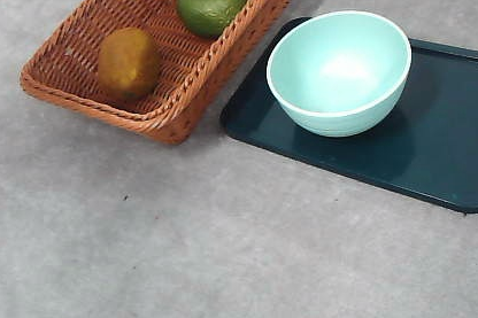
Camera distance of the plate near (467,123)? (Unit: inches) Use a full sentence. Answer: Measured from the camera, the plate near (467,123) is 17.4 inches away.
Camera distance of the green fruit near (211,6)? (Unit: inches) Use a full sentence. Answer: Measured from the camera, the green fruit near (211,6) is 20.0 inches away.
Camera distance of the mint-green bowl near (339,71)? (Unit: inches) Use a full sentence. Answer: Measured from the camera, the mint-green bowl near (339,71) is 18.8 inches away.
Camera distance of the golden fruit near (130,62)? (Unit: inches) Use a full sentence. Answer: Measured from the camera, the golden fruit near (130,62) is 19.4 inches away.
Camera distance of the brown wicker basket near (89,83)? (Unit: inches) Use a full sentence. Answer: Measured from the camera, the brown wicker basket near (89,83) is 21.7 inches away.
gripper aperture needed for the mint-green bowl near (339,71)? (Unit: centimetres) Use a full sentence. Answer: The width across the mint-green bowl near (339,71) works out to 11.8 centimetres.
